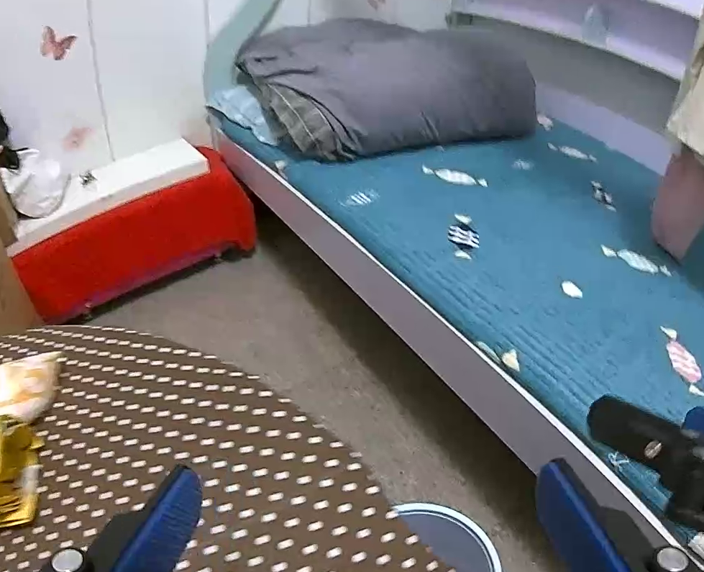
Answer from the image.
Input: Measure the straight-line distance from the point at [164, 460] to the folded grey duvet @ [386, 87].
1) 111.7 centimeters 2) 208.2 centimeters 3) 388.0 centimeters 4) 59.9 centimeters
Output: 1) 111.7 centimeters
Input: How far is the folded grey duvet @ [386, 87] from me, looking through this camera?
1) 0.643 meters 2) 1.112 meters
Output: 2) 1.112 meters
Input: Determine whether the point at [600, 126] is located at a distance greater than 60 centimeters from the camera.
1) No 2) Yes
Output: 2) Yes
